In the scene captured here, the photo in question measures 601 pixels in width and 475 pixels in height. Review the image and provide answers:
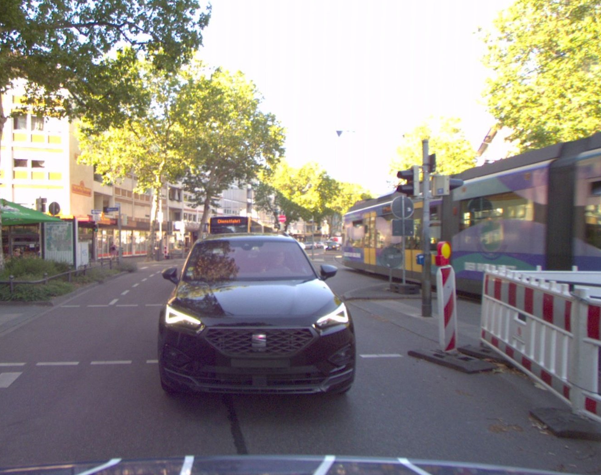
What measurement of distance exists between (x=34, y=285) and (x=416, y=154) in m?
55.4

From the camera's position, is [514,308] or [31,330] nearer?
[514,308]

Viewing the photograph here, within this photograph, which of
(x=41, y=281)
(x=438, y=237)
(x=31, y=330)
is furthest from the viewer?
(x=438, y=237)

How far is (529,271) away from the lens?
31.0 ft

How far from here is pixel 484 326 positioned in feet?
18.9

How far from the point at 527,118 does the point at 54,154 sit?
111 ft

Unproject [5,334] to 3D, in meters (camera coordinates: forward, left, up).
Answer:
(6.50, 5.40, -1.78)

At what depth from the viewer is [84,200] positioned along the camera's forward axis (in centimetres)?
3128

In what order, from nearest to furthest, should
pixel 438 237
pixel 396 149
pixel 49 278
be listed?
pixel 49 278 → pixel 438 237 → pixel 396 149

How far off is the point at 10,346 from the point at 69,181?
27.0 meters

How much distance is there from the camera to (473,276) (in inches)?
436

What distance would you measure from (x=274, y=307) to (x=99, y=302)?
26.9ft

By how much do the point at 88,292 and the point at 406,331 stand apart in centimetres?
942

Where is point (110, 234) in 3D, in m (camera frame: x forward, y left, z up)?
(37.91, 18.82, 0.39)

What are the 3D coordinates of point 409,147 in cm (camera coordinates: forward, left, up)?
(6121, -1313, 1180)

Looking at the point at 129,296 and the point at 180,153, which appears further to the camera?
the point at 180,153

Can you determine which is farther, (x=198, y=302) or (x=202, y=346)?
(x=198, y=302)

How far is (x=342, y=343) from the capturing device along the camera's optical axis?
144 inches

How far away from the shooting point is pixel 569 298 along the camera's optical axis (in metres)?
5.35

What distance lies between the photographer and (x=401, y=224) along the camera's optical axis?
1213 centimetres

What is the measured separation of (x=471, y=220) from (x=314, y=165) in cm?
7148

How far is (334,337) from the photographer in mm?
3746

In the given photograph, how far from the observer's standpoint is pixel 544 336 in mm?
4348
